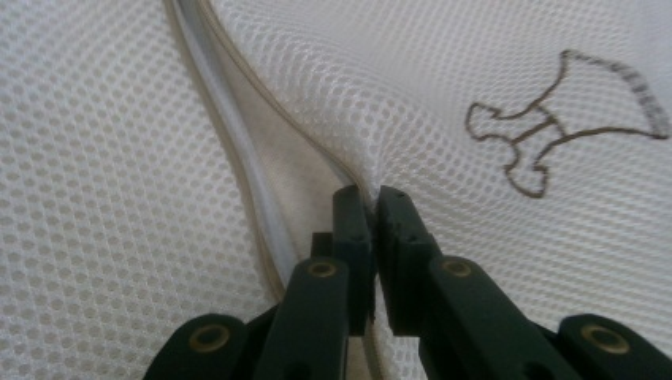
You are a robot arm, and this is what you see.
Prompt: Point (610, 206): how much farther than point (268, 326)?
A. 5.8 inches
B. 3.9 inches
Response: B. 3.9 inches

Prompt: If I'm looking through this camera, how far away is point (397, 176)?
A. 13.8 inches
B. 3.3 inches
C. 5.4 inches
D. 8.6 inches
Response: C. 5.4 inches

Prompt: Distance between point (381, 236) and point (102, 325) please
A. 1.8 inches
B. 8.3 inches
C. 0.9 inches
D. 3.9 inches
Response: D. 3.9 inches

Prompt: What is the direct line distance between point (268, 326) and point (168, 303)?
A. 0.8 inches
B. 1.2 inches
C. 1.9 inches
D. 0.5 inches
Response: C. 1.9 inches

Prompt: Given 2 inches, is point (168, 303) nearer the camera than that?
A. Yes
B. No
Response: B. No

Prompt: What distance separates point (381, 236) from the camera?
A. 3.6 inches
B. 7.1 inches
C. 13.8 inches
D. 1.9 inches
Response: A. 3.6 inches

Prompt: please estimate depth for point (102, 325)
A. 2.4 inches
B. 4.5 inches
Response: B. 4.5 inches

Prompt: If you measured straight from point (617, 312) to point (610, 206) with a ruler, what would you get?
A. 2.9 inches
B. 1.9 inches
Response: B. 1.9 inches

